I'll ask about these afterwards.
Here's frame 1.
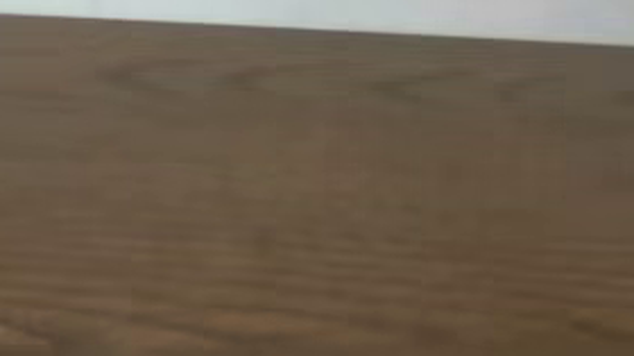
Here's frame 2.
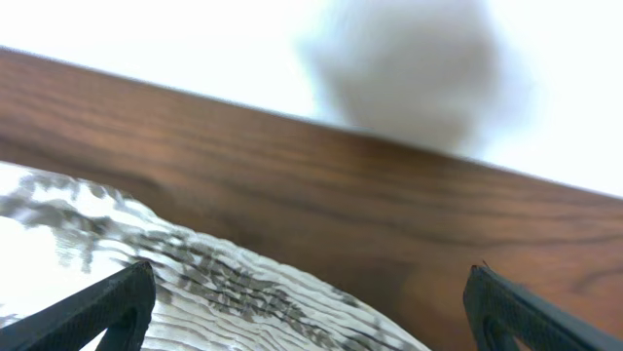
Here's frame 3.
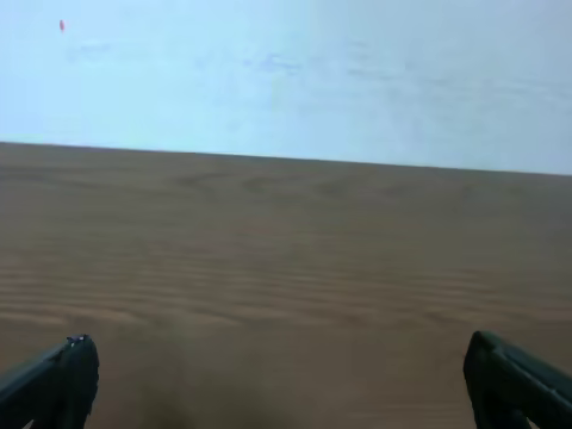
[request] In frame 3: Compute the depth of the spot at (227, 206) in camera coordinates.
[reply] 476 mm
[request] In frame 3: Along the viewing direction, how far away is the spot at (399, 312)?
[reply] 353 mm
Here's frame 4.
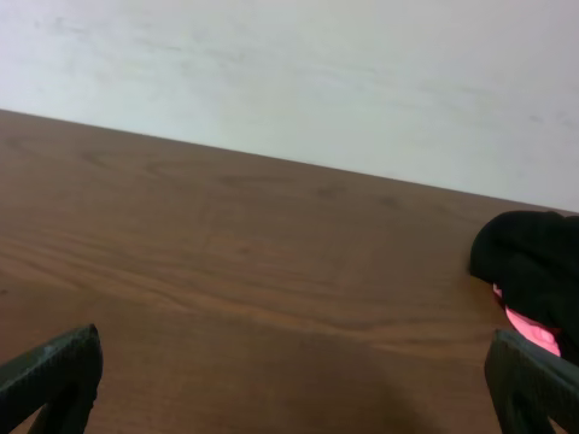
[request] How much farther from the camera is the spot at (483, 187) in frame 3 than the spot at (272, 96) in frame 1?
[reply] 115 mm
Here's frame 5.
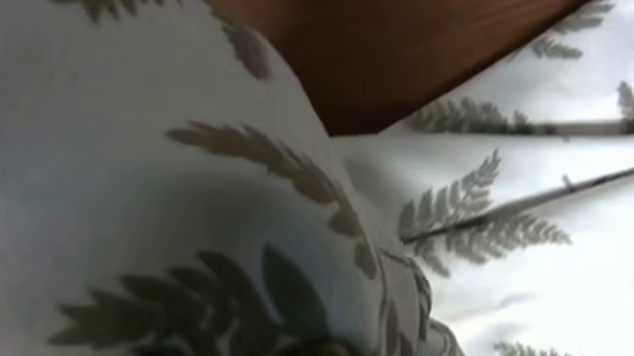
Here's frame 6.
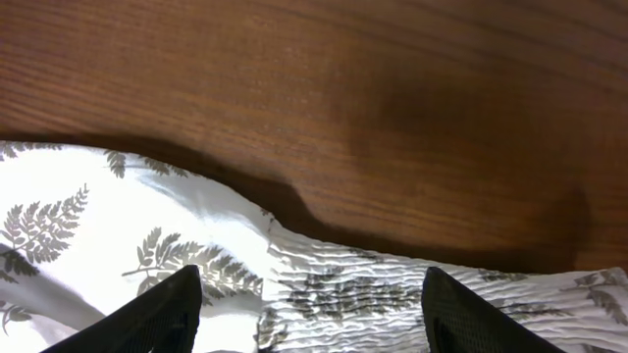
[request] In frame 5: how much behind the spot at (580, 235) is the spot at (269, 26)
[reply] 68 mm
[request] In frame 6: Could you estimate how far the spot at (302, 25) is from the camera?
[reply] 213 mm
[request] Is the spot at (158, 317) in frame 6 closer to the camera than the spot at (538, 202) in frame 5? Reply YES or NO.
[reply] YES
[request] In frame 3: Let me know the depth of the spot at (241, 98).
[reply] 577 mm
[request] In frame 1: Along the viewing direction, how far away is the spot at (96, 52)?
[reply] 539 mm
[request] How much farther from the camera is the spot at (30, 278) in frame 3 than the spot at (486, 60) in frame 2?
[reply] 206 mm
